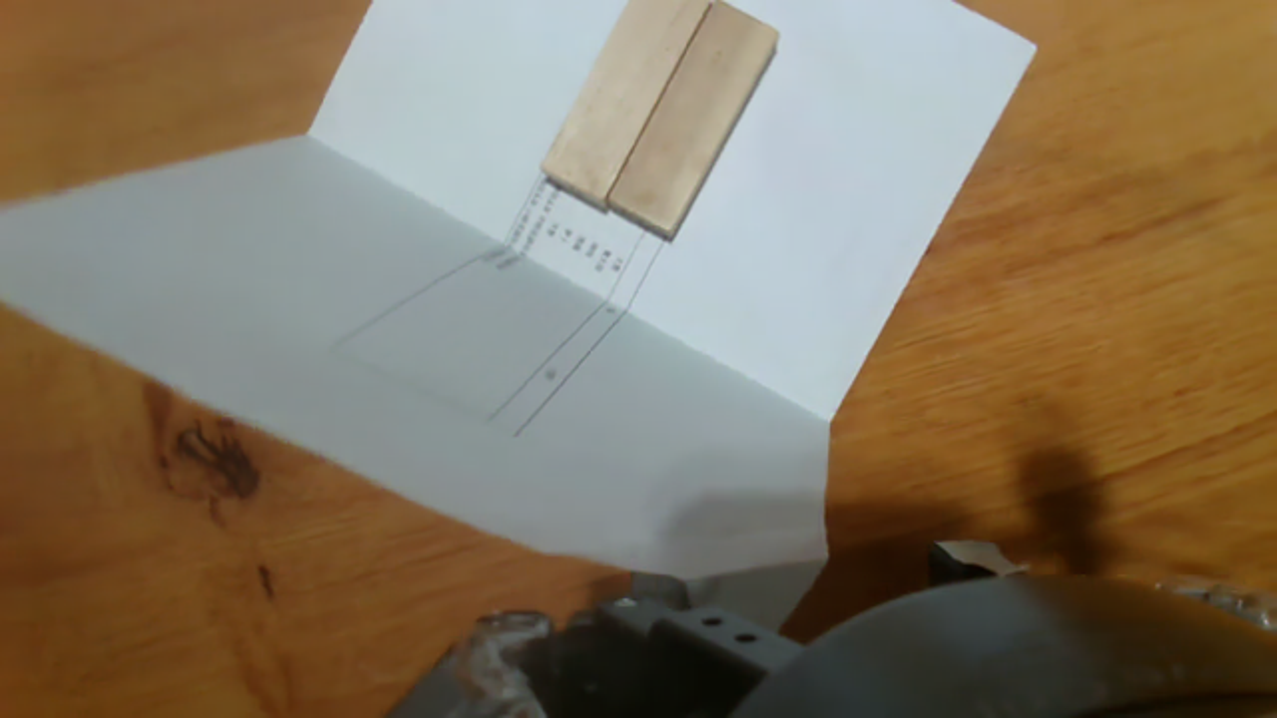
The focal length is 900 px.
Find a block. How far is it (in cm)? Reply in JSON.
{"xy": [703, 102], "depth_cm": 30.1}
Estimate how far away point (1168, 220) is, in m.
0.306
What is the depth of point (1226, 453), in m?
0.305
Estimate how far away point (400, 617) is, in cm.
32.4
